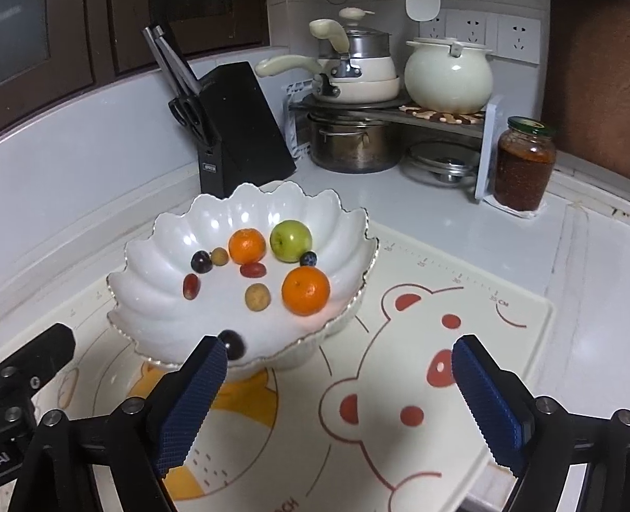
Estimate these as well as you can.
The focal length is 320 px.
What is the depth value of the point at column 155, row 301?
approx. 12.9 inches
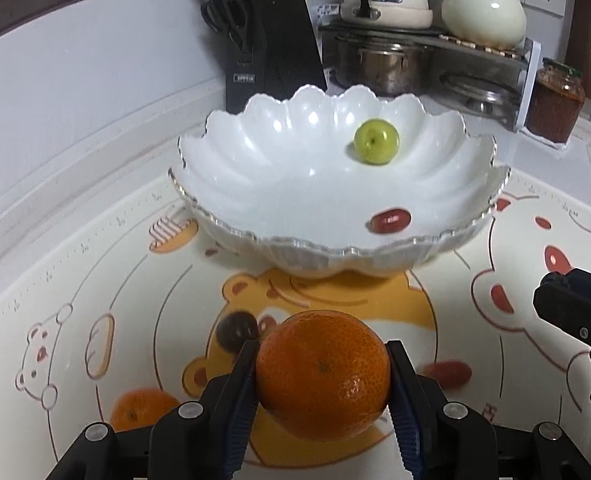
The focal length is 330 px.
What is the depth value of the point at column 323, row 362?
approx. 3.5 inches
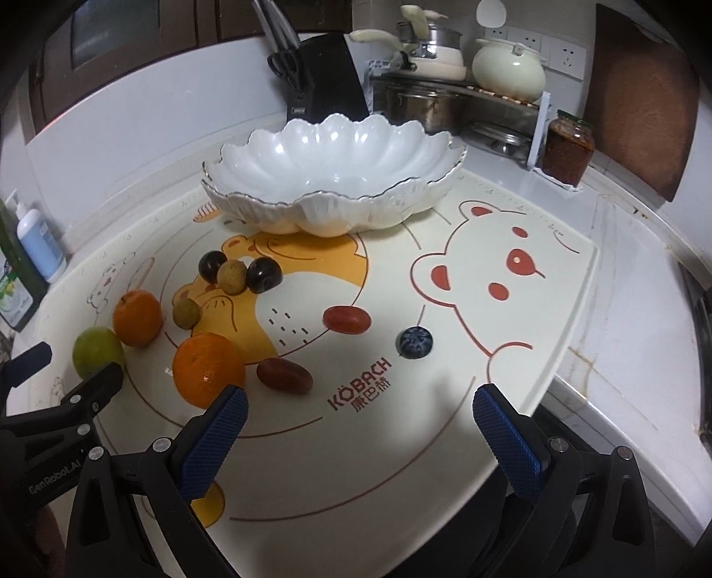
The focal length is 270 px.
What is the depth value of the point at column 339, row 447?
approx. 5.3 inches
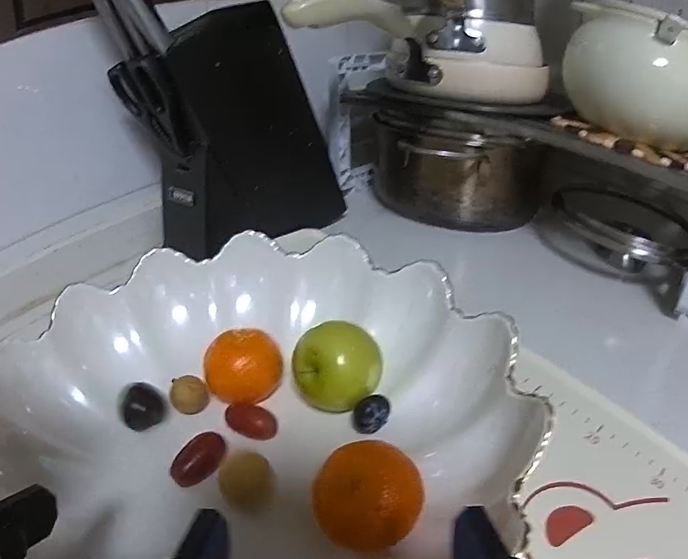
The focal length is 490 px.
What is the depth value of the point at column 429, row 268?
approx. 10.9 inches
